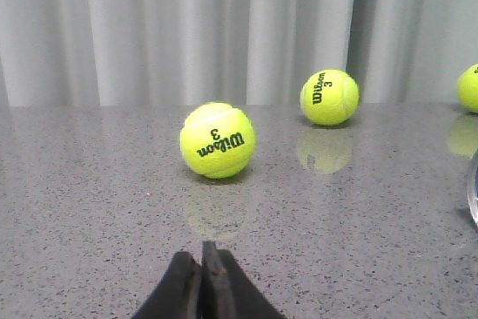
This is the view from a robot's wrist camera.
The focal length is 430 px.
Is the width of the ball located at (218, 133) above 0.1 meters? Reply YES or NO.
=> NO
